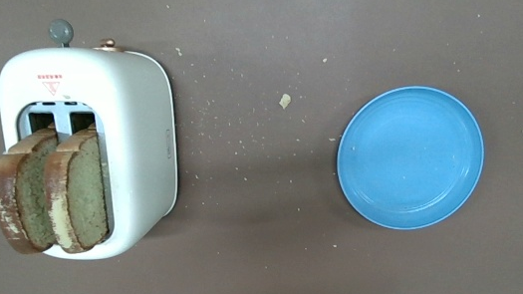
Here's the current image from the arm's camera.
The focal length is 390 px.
In this image, the depth of the blue plate at column 411, row 148 is roughly 53.7 cm.
Width-wise, the blue plate at column 411, row 148 comes in at 19.6 cm.
The distance between the lens and the toaster at column 106, row 87 is 37.3 cm.
Between the toaster at column 106, row 87 and the slice at column 17, row 170, the distance is 10.9 cm.
